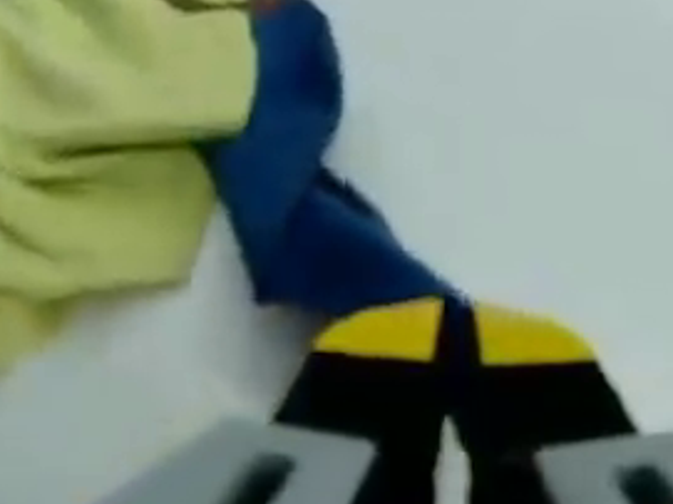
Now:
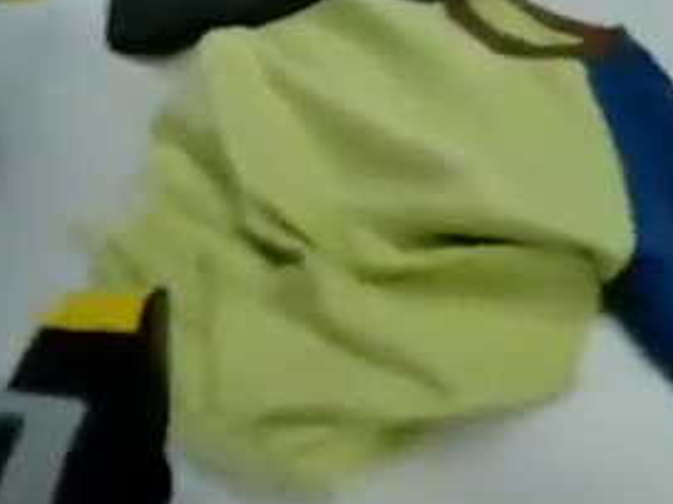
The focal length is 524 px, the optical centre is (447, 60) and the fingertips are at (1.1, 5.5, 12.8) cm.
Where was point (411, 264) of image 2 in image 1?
[58, 171]
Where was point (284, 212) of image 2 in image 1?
out of view
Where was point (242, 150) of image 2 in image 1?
out of view
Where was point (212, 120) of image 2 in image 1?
out of view
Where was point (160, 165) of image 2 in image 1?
out of view
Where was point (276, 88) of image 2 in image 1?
out of view
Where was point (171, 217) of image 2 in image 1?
out of view
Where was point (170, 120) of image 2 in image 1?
out of view
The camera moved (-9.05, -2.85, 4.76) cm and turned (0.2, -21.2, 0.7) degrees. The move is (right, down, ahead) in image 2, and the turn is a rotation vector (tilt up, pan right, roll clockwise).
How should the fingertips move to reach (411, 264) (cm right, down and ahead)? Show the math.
In image 1: (58, 171)
Lens distortion: too large to triangulate
Estimated depth ≈ 21.3 cm
Right of the camera ≈ -1.6 cm
Down from the camera ≈ 8.8 cm
Offset = (right, down, depth) - fingertips = (-1.6, 8.8, 21.3) - (1.1, 5.5, 12.8) = (-2.7, 3.3, 8.5) cm
Between the fingers? no
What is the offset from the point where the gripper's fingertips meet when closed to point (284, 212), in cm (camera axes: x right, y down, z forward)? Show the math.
In image 1: out of view, so can't triangulate
Estimated depth ≈ 22.8 cm
Right of the camera ≈ -7.6 cm
Down from the camera ≈ 7.0 cm
Offset = (right, down, depth) - fingertips = (-7.6, 7.0, 22.8) - (1.1, 5.5, 12.8) = (-8.7, 1.5, 10.0) cm
Between the fingers? no
